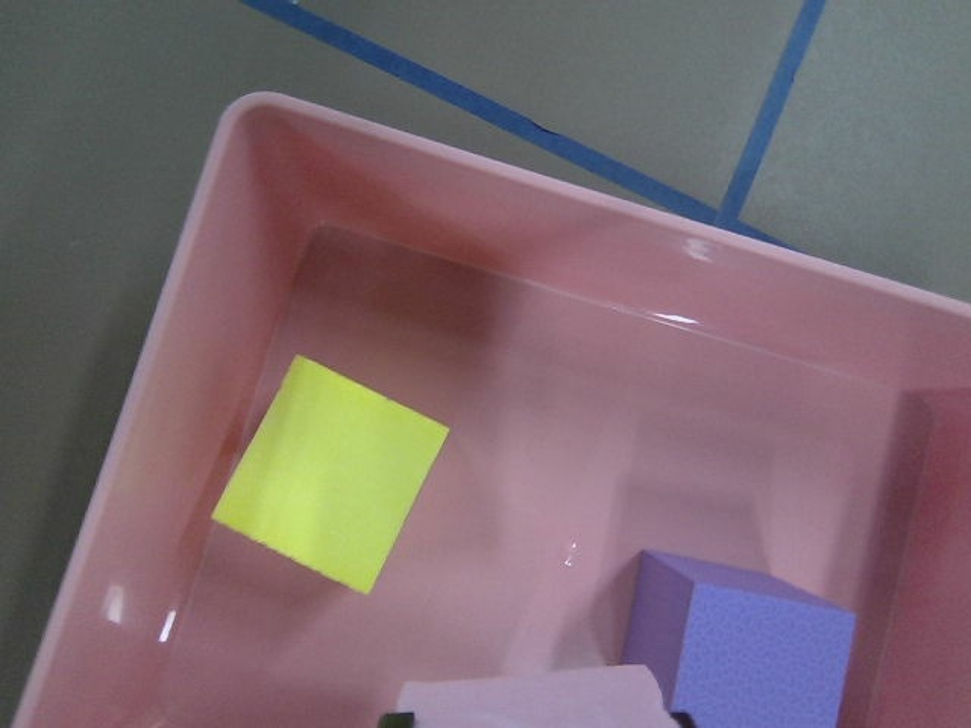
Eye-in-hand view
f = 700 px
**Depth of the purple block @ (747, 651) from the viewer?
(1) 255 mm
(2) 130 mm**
(1)

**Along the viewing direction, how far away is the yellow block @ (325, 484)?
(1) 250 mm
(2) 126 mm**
(1)

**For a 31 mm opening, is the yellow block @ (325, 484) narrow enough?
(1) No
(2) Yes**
(1)

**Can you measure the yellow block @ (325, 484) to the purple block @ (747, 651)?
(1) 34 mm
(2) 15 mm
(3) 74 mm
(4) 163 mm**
(4)

